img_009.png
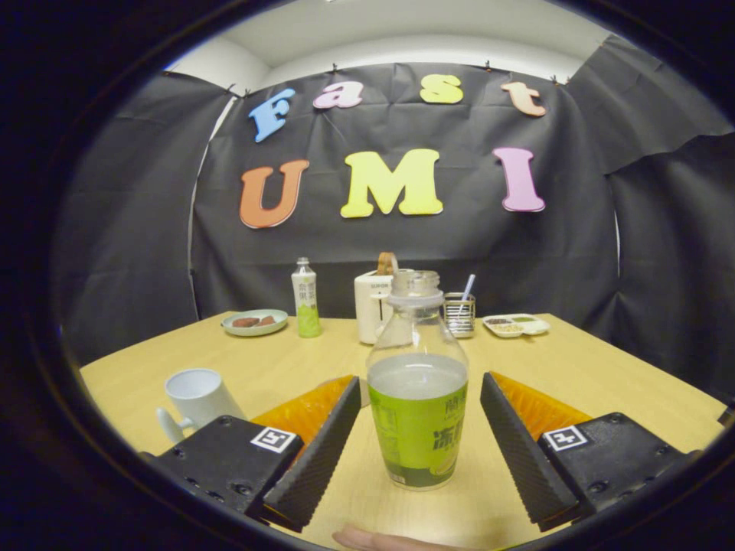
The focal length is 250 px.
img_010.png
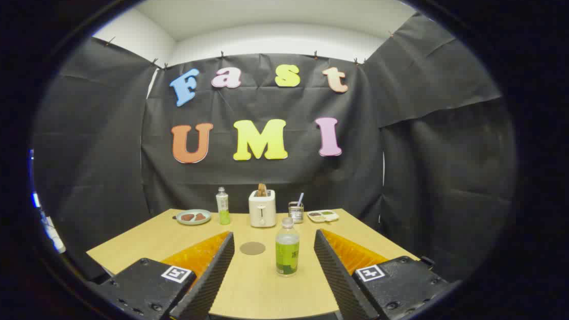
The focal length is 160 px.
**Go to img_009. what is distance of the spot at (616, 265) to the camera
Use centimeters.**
55.5

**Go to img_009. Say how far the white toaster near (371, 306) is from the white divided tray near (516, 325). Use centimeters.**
34.2

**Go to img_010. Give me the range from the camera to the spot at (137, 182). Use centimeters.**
82.7

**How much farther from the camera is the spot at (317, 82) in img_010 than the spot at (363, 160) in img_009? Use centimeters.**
29.5

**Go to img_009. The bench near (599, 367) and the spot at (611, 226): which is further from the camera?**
spot at (611, 226)

